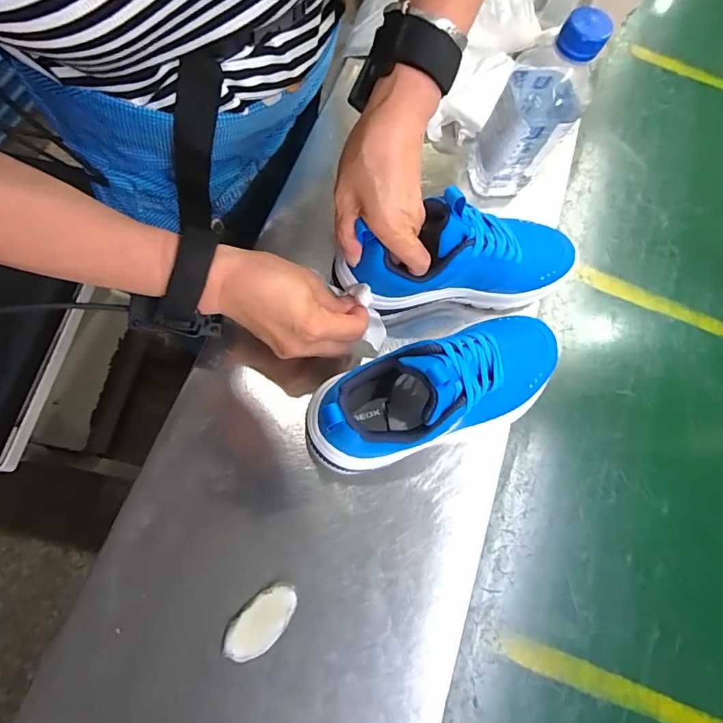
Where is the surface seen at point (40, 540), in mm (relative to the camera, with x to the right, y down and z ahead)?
(-684, 378, 910)

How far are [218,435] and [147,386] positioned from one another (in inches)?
29.39

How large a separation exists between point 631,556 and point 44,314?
655 millimetres

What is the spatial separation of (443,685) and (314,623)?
0.10 metres

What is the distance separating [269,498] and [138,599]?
0.370 ft

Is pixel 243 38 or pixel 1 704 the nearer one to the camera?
pixel 243 38

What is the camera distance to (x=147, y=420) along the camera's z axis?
98.4cm

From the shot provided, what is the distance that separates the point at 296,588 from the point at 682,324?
0.45 m

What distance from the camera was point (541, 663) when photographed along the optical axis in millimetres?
368

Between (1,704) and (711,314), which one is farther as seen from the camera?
(1,704)

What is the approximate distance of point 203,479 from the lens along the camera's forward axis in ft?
1.12

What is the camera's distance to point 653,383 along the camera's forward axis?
45.1 cm

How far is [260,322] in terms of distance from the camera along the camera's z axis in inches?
11.72

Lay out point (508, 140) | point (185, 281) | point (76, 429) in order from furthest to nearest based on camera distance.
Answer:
point (76, 429), point (508, 140), point (185, 281)

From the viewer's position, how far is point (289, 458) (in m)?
0.36

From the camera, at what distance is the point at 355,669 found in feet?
1.06

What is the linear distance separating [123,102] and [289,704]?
0.45 m

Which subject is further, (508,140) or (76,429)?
(76,429)

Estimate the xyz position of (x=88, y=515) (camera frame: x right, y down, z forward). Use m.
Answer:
(-0.603, 0.336, 0.945)

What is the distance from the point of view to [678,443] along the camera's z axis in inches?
17.12

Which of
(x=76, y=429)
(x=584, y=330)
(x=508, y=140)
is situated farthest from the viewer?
(x=76, y=429)

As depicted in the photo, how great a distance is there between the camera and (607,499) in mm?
410

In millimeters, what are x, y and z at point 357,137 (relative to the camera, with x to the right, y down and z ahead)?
(-4, -149, 285)
